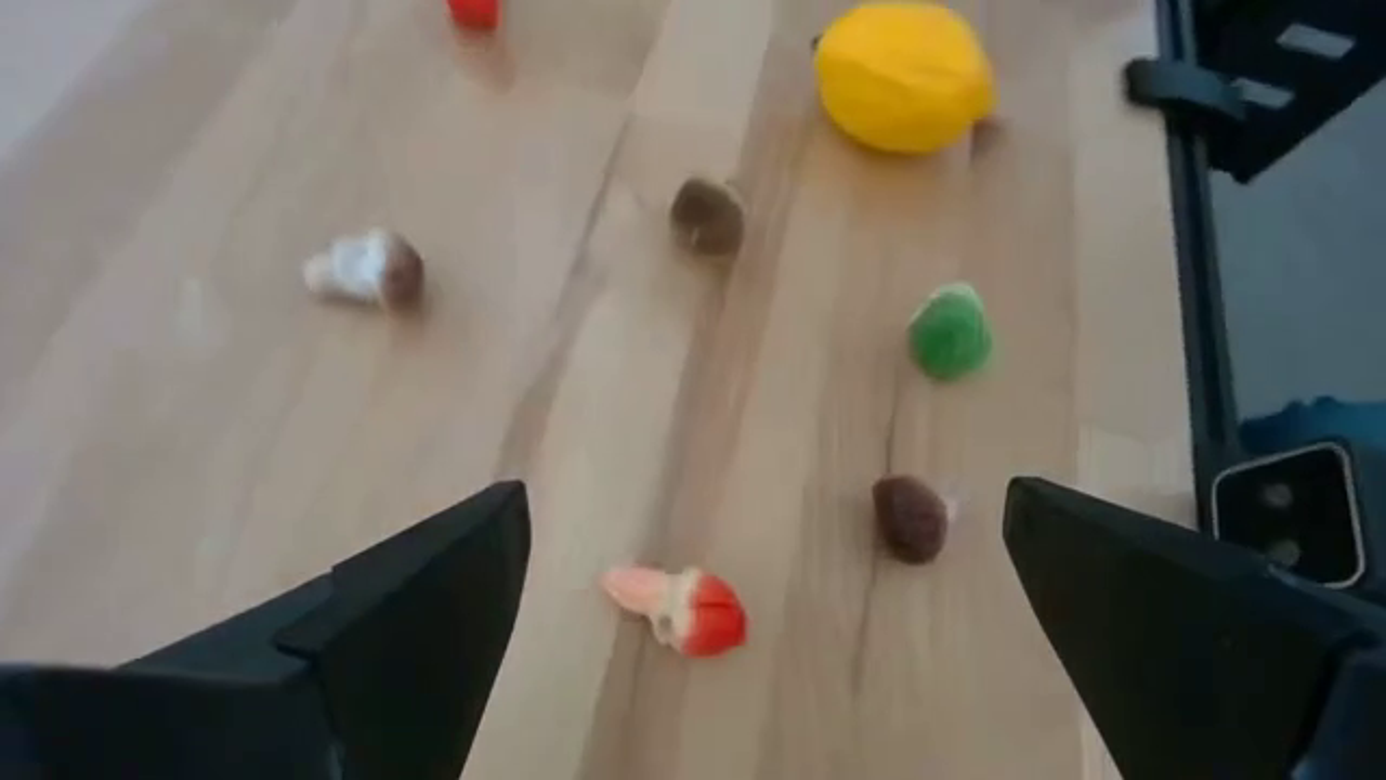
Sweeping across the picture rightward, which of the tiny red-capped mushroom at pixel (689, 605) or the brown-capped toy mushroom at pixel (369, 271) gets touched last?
the tiny red-capped mushroom
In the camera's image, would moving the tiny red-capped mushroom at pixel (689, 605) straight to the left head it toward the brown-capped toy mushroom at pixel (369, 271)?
yes
